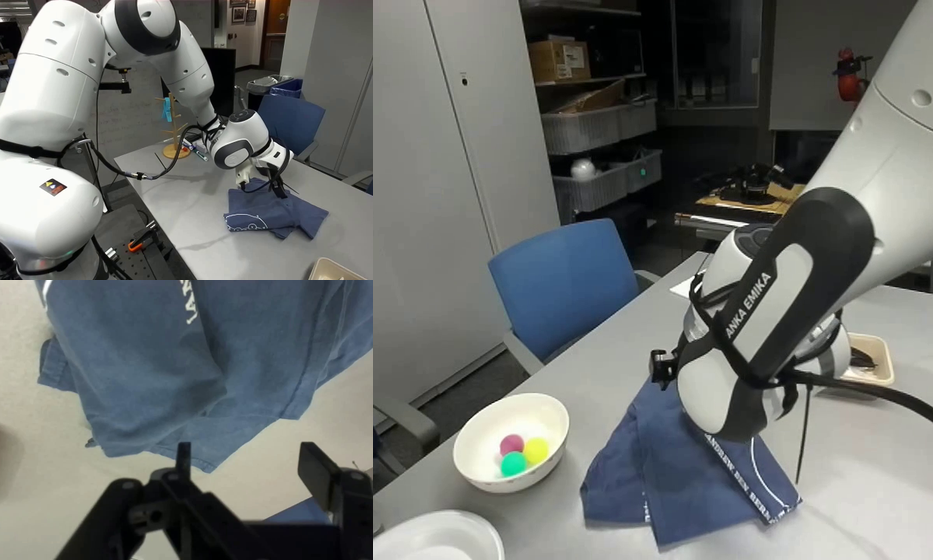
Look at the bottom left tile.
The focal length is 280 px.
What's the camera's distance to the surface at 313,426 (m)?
0.344 m

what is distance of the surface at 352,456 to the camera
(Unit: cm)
41.6 cm

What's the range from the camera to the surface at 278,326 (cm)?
20.8 cm

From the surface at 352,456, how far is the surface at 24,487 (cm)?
44.6 cm

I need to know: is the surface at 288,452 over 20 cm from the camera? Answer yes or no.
yes

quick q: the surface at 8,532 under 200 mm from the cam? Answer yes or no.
no

